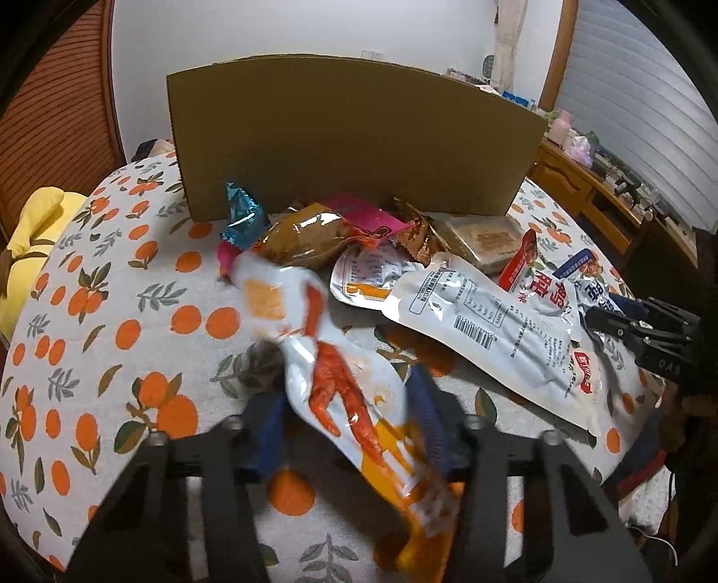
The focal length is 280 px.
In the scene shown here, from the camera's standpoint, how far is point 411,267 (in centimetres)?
16.9

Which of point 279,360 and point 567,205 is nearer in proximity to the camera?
point 279,360

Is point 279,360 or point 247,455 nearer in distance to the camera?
point 247,455

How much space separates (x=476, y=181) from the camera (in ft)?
0.703

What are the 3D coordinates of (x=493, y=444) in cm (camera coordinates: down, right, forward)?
(4.1, 3.8, 6.3)

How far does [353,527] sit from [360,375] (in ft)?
0.220

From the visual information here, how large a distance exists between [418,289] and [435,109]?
5.09 inches

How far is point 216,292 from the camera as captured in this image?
0.491 feet

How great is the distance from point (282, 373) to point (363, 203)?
128 mm

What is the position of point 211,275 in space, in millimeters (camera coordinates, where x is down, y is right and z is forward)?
(-15, -93, 157)

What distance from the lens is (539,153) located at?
1073 mm

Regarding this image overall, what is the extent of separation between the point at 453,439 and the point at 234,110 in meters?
0.198

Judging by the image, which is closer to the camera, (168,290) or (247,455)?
(247,455)

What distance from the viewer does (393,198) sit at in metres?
0.216

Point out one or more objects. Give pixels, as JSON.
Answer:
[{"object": "yellow cushion", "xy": [32, 242]}, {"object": "light curtain", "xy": [507, 40]}, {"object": "grey slatted blind", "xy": [637, 103]}]

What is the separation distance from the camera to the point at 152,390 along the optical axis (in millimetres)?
105

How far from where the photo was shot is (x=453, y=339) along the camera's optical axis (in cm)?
13.6

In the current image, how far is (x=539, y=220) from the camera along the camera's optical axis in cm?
28.1
